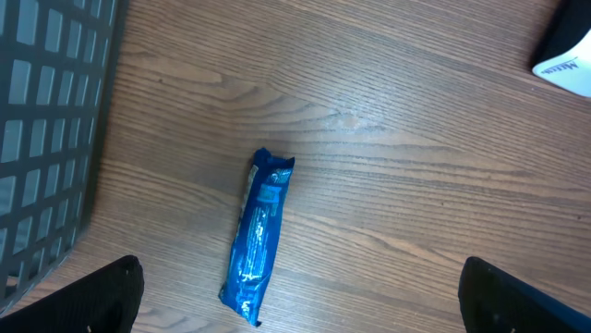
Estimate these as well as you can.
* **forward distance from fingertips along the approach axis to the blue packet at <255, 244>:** 17.1 cm
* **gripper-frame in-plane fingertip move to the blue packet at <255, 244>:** 4.2 cm to the left; 13.5 cm down
